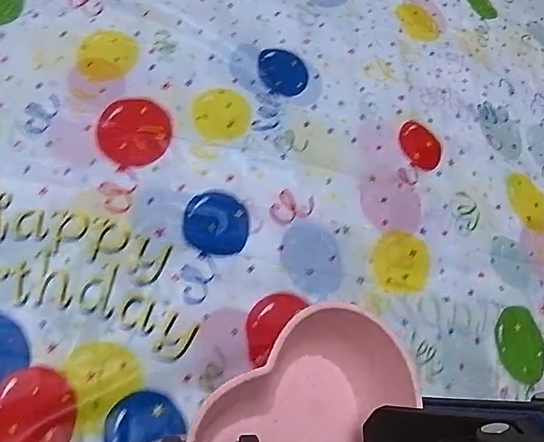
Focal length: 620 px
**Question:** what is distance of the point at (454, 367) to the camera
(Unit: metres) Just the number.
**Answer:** 0.349

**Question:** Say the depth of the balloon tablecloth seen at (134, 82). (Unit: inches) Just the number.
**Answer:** 14.7

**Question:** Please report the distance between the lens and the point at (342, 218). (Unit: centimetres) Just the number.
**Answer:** 37.3

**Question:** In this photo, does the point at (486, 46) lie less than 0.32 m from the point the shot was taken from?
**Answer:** nope

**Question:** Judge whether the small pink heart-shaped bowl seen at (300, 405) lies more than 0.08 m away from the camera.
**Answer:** yep

